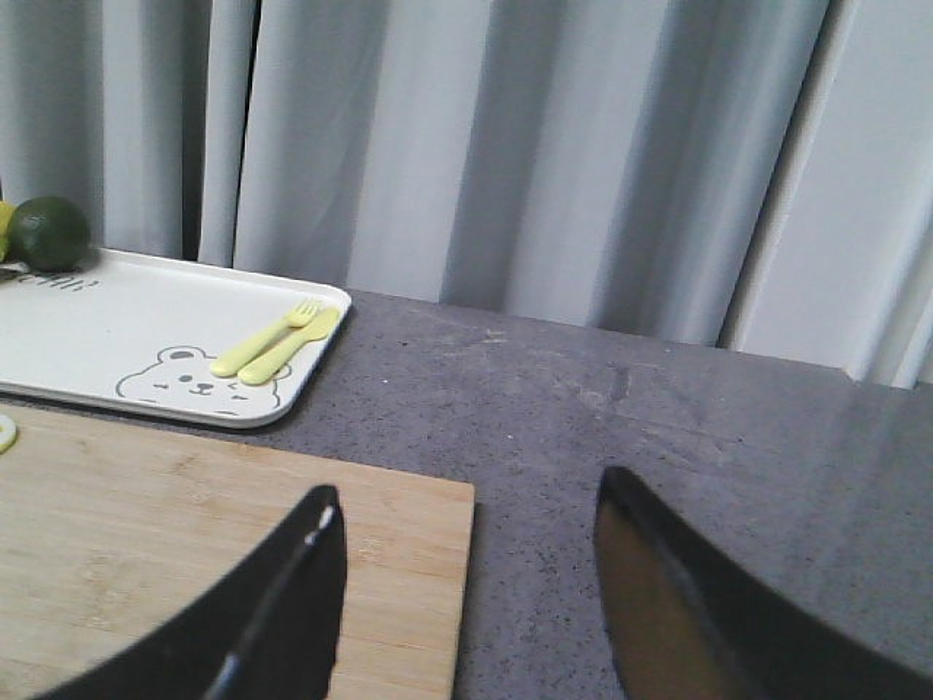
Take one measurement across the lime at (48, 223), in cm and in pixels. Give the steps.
Real span ≈ 7.0 cm
Edge pixels: (48, 196), (48, 271)
Span in pixels = 271 - 196 = 75 px
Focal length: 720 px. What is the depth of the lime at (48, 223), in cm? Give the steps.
Distance from the camera = focal length · real span / span in pixels = 720 · 7.0 / 75 = 67.2 cm
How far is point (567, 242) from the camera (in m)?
0.757
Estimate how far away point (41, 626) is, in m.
0.313
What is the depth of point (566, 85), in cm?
69.8
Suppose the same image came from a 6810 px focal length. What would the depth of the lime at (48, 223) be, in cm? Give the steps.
Distance from the camera = focal length · real span / span in pixels = 6810 · 7.0 / 75 = 635.6 cm
